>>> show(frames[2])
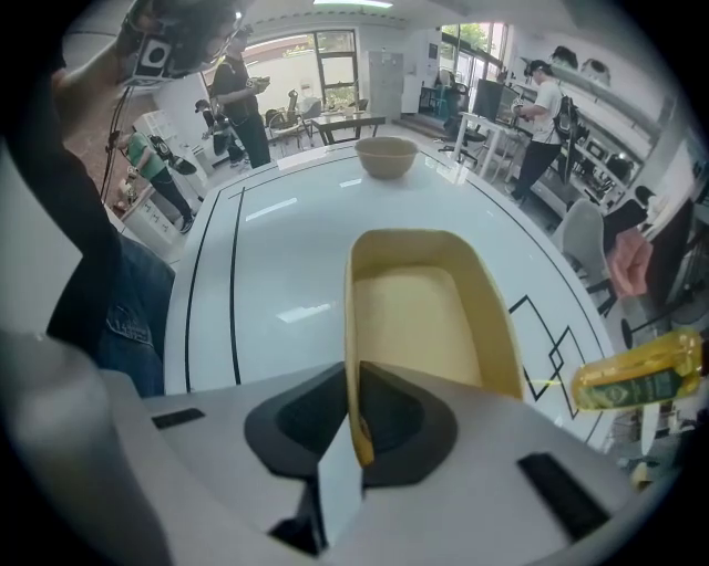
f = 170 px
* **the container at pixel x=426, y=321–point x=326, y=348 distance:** 96 mm
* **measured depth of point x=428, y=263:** 164 mm
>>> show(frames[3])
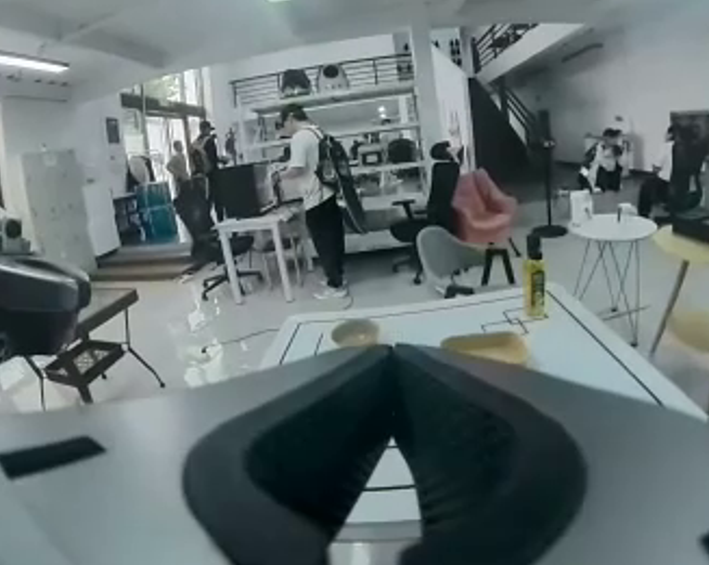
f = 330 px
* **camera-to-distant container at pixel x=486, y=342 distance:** 683 mm
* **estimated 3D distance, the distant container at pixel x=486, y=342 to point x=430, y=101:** 3239 mm
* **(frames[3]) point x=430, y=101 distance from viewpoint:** 3090 mm
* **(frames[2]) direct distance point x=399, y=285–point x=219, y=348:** 198 mm
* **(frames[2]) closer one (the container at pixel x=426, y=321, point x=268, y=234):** the container at pixel x=426, y=321
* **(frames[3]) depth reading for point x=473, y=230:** 2757 mm
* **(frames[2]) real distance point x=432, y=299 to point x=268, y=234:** 223 mm
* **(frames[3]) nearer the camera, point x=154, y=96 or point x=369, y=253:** point x=369, y=253
